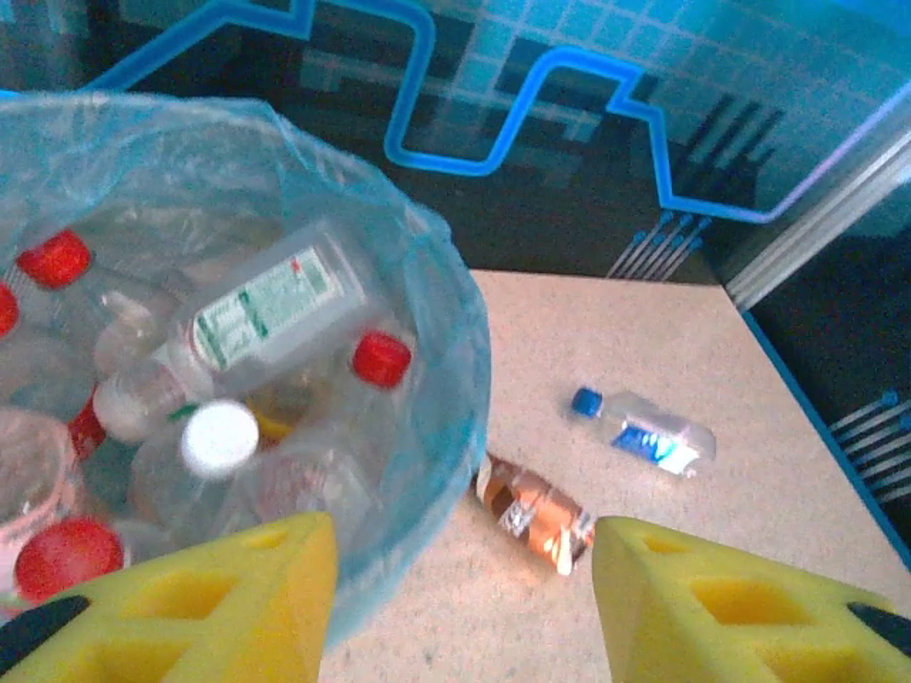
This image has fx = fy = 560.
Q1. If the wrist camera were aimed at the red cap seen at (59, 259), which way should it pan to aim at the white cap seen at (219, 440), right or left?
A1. right

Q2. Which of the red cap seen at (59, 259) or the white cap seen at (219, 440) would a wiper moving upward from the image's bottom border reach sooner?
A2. the white cap

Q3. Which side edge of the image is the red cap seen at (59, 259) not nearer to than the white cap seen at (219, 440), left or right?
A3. right

